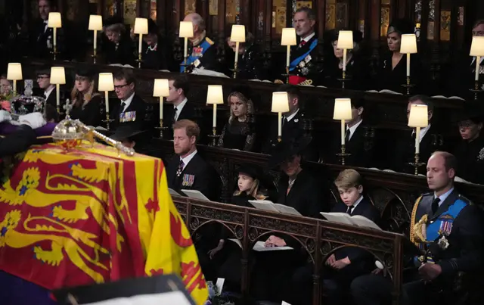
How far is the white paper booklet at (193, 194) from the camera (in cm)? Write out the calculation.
Edges: (180, 189), (210, 200)
Real size ≈ 26.2 cm
Size in pixels = √((210 - 180)² + (200 - 189)²) = 32 px
Focal length ≈ 1000 px
Depth = focal length × real size / size in pixels = 1000 × 26.2 / 32 = 818.8 cm
